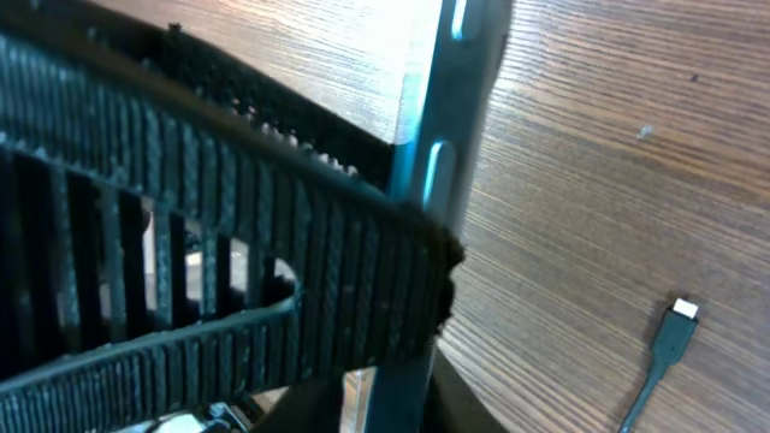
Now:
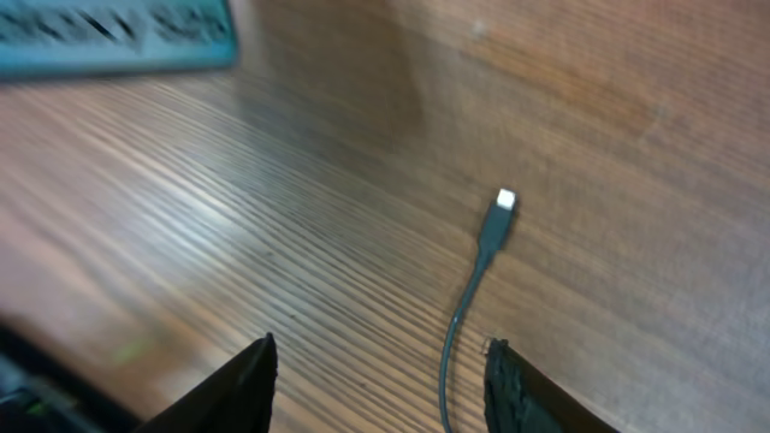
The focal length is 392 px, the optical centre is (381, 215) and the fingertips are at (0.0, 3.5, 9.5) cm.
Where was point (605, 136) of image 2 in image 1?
out of view
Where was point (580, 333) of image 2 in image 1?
out of view
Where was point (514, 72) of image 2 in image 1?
[690, 171]
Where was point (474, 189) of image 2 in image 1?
[644, 291]
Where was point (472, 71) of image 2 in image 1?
[636, 170]
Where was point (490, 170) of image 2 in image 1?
[662, 273]
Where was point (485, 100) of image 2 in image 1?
[655, 199]
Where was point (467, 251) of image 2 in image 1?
[637, 355]
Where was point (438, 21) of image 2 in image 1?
[598, 122]
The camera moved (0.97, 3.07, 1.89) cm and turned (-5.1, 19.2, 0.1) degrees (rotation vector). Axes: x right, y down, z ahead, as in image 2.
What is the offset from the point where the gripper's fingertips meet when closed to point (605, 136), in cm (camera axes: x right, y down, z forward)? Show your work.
Match in image 1: out of view, so can't triangulate
Estimated depth ≈ 17.5 cm
Right of the camera = (x - centre x) * depth / focal length = (605 - 381) * 17.5 / 392 = 10.0 cm
Down from the camera = (y - centre y) * depth / focal length = (136 - 215) * 17.5 / 392 = -3.5 cm
From the fingertips = (right, down, depth) - fingertips = (10.0, -3.5, 17.5) - (0.0, 3.5, 9.5) = (10.0, -7.0, 8.0) cm
Is that point where the fingertips would close? no
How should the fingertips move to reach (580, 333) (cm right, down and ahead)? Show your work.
Match in image 1: out of view, so can't triangulate
Estimated depth ≈ 19.8 cm
Right of the camera ≈ 10.2 cm
Down from the camera ≈ 6.1 cm
From the fingertips = (right, down, depth) - fingertips = (10.2, 6.1, 19.8) - (0.0, 3.5, 9.5) = (10.2, 2.6, 10.3) cm
Is that point where the fingertips would close? no
